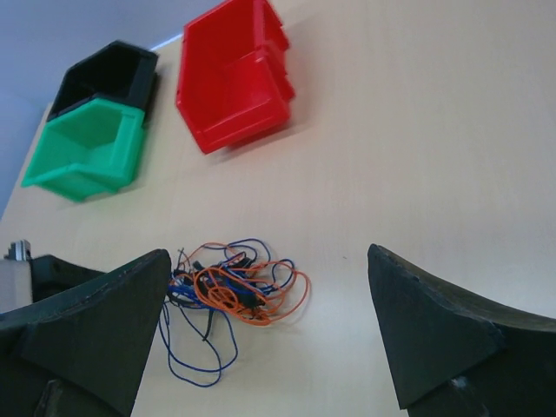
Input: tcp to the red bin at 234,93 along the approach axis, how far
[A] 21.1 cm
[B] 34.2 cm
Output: B
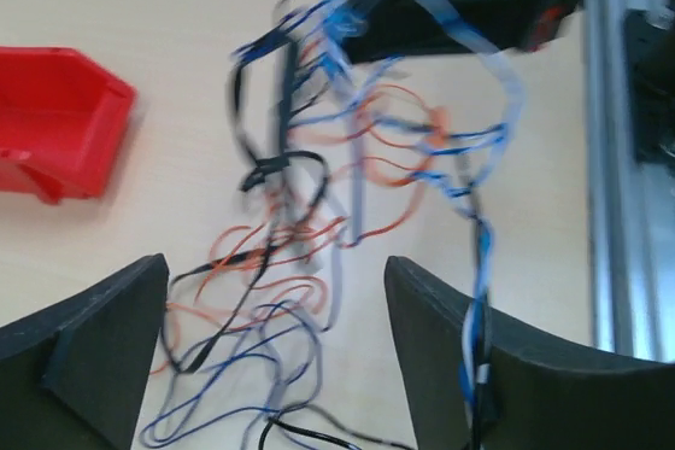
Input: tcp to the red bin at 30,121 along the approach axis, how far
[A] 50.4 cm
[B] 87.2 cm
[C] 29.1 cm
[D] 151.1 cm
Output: C
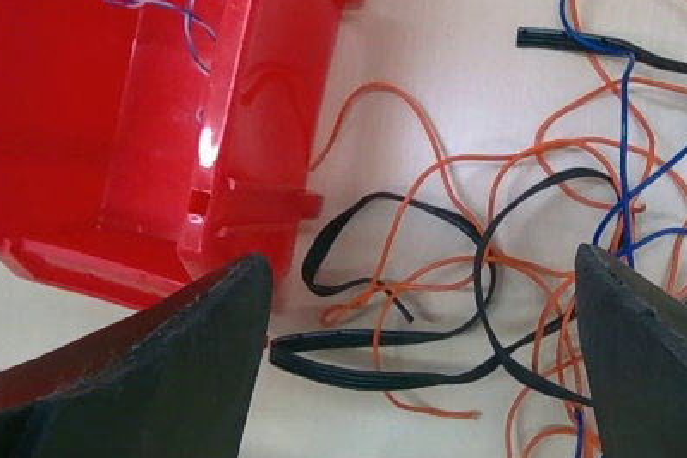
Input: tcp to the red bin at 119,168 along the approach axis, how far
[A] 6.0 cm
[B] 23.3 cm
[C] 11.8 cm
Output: C
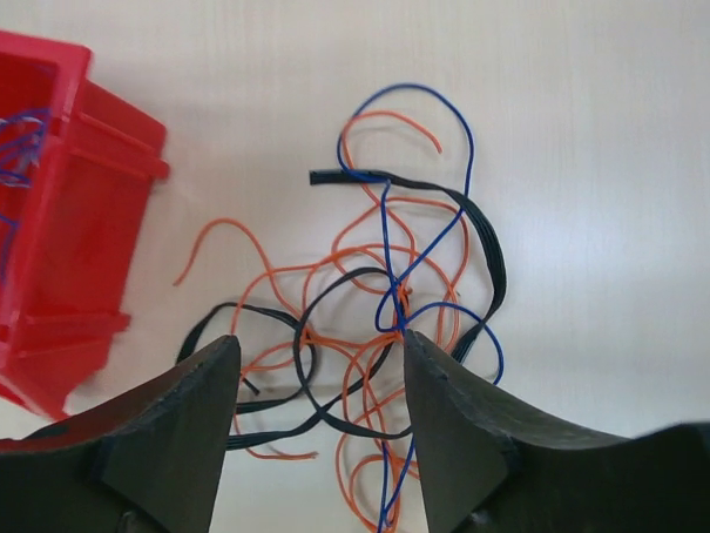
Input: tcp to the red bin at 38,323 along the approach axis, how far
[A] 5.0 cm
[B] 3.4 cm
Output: B
